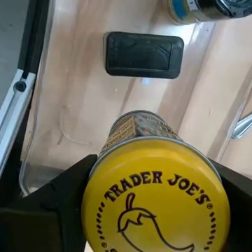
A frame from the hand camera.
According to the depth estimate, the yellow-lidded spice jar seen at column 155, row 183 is three inches from the camera.
